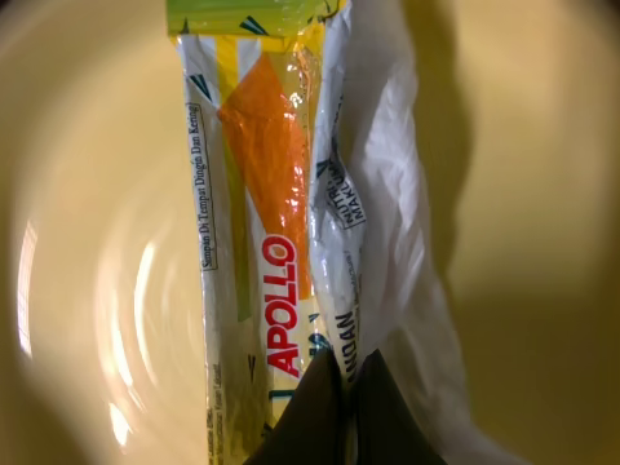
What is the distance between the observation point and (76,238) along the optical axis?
0.115 meters

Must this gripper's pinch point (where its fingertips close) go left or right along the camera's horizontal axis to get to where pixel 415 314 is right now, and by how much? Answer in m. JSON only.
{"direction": "right", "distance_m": 0.019}

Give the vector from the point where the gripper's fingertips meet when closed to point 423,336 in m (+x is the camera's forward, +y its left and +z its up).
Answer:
(0.007, -0.021, 0.009)

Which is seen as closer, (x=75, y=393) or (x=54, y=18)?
(x=54, y=18)

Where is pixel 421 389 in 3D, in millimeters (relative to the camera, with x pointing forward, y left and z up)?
(102, -28, -39)

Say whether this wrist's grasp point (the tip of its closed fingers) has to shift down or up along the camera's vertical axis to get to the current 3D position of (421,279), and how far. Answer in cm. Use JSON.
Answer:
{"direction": "up", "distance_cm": 2.3}

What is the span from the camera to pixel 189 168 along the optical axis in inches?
4.40

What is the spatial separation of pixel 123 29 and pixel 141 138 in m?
0.026

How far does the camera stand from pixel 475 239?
104 millimetres

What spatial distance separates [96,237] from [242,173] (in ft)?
0.145

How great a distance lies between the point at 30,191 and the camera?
111mm

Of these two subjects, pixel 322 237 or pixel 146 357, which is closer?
pixel 322 237

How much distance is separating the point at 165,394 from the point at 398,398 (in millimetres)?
71

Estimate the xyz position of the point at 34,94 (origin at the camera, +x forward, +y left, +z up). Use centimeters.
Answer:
(10.4, 6.5, 3.3)

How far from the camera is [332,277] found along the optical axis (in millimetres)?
94

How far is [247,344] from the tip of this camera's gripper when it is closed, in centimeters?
2.5

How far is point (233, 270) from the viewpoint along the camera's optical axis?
0.341 ft

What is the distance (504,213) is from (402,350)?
0.043m

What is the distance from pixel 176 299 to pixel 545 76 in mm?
109

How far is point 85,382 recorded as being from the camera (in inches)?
4.65

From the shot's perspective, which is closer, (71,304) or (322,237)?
(322,237)

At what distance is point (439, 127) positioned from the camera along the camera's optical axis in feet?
0.341

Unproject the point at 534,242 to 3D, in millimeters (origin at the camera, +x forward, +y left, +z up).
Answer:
(102, -57, -2)

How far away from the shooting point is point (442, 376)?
103 mm

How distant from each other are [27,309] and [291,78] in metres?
0.092
